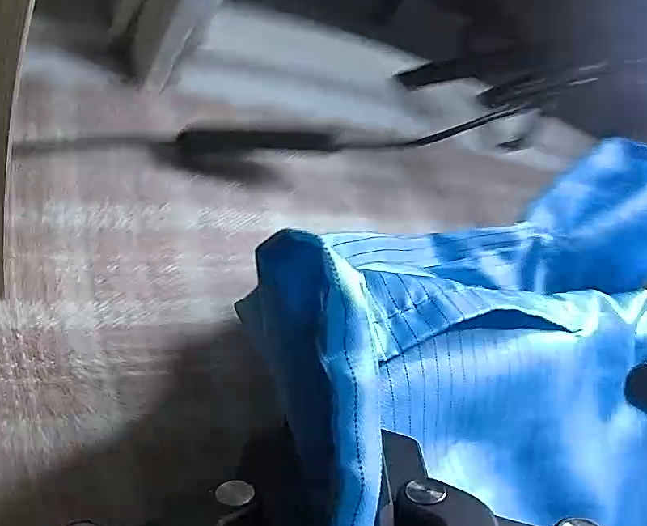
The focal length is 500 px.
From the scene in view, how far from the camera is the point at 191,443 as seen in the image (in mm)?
145

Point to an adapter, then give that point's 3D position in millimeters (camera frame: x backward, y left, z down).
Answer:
[251, 141], at (-208, 31, -52)

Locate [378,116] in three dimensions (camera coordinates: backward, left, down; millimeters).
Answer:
(-285, -33, -87)

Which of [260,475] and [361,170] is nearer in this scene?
[260,475]

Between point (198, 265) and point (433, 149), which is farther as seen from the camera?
point (433, 149)

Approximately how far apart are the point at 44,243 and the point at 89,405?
2.21 inches

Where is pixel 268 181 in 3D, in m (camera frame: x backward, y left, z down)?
(-0.213, 0.024, -0.035)

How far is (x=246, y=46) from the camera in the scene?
0.808ft

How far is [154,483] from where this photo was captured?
133 mm

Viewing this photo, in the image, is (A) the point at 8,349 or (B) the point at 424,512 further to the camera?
(A) the point at 8,349

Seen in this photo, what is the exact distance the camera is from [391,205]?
249 millimetres

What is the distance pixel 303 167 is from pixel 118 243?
0.099 meters

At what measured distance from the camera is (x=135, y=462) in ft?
0.435

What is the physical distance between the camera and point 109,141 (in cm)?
18.0

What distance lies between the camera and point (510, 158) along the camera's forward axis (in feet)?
1.178

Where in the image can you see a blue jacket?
[510,363]

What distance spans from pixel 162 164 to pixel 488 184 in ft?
0.709

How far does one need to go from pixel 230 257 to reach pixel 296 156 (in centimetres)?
7.1

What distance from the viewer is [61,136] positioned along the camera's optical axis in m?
0.169
